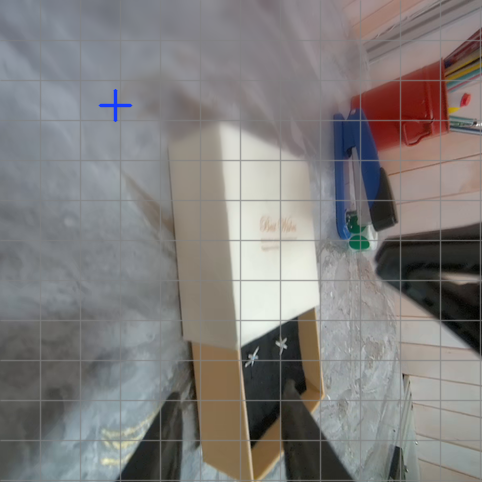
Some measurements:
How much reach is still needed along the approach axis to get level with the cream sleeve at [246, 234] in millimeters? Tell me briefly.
51 mm or so.
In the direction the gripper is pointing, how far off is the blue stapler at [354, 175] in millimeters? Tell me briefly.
Around 272 mm forward.
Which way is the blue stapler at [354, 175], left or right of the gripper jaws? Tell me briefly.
Easy: right.
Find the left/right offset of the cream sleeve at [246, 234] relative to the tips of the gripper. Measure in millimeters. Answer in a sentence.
It comes to 6 mm right.
